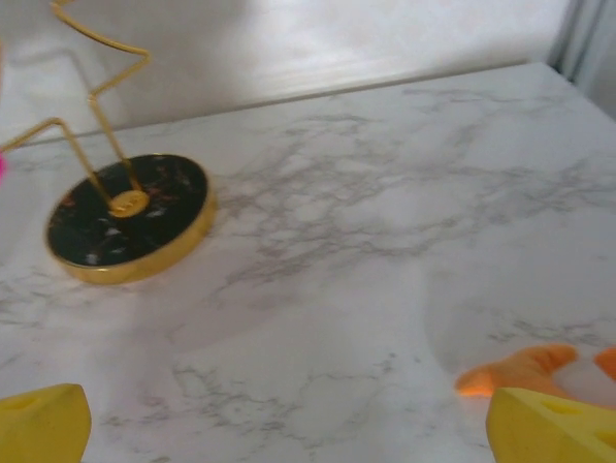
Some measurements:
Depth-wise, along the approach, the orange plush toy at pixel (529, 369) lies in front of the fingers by 0.105 m.
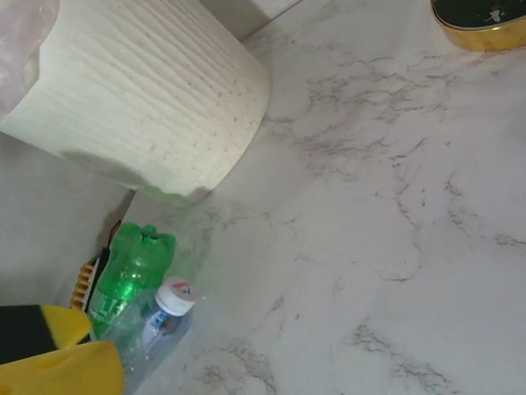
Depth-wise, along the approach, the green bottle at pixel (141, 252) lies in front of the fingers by 0.283 m.
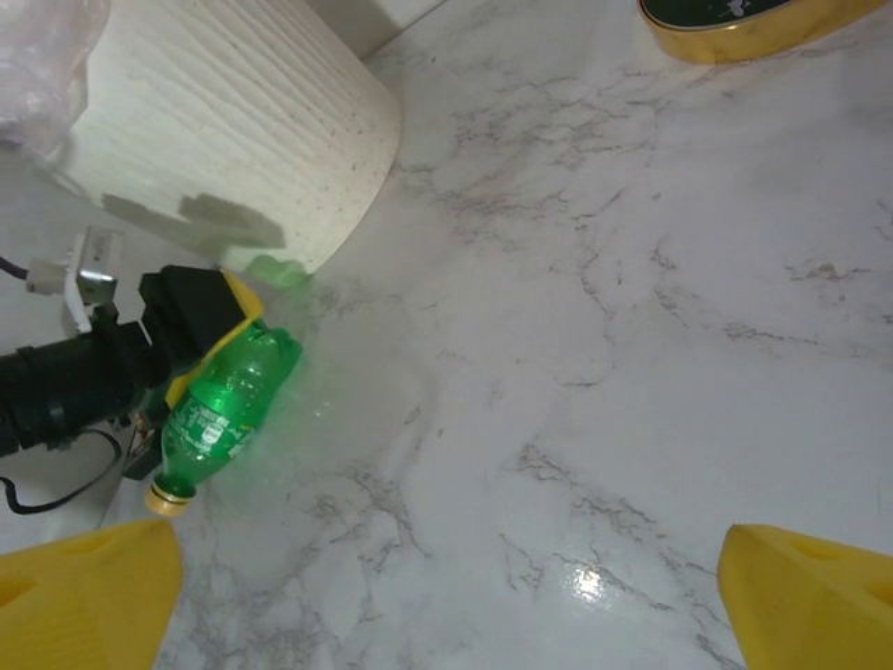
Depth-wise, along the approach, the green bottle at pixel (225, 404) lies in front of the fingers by 0.279 m.
